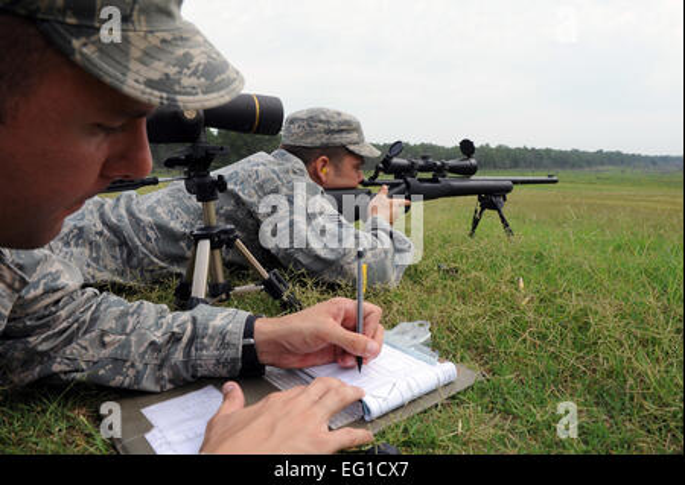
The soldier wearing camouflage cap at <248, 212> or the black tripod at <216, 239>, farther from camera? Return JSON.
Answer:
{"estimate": "soldier wearing camouflage cap"}
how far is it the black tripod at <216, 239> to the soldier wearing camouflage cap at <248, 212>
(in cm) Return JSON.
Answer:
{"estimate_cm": 32.3}
